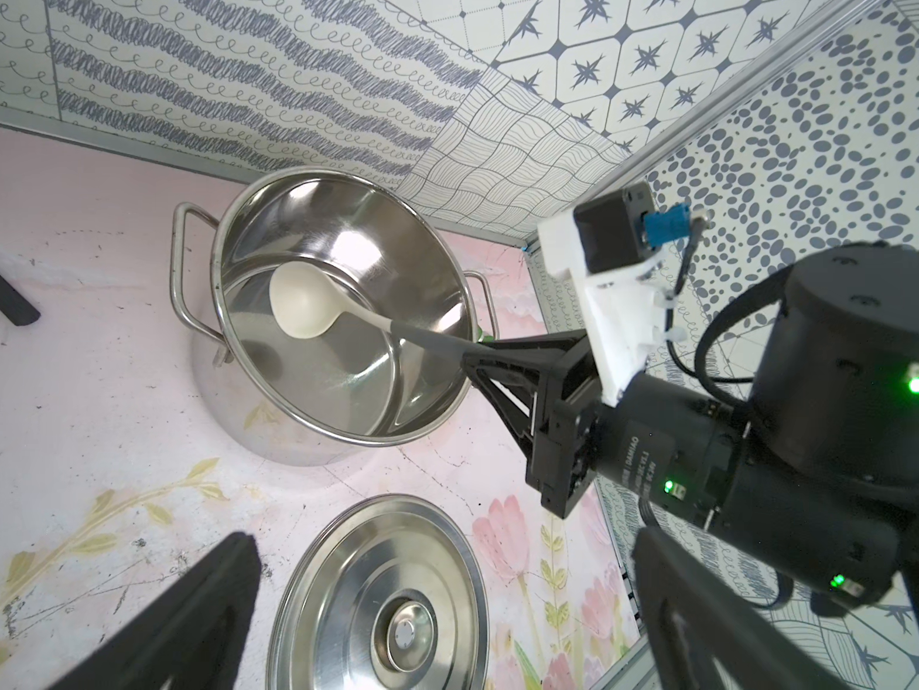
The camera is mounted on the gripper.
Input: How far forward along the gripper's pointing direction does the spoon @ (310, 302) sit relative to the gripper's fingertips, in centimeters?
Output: 31.7 cm
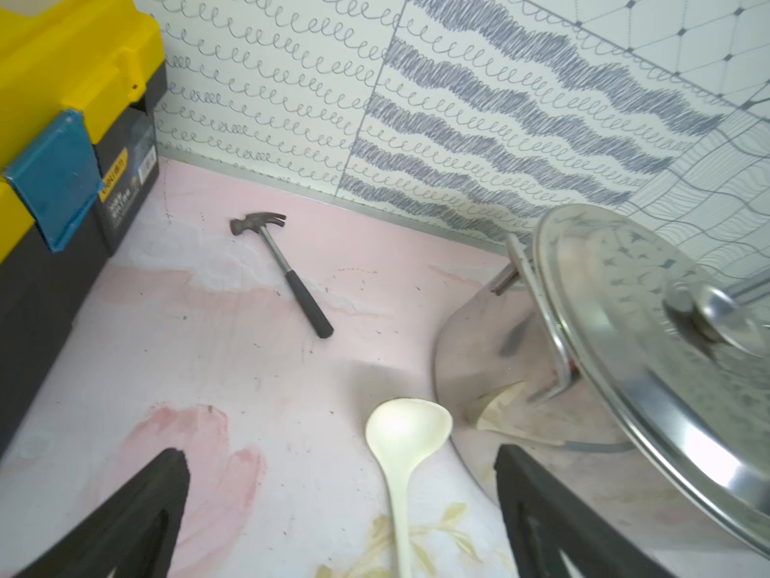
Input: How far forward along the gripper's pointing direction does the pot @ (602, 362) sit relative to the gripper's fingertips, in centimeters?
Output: 9.2 cm
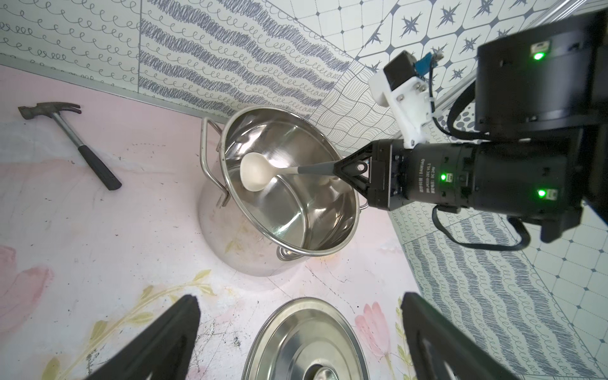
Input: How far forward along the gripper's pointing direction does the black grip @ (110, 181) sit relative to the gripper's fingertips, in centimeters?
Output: 23.9 cm
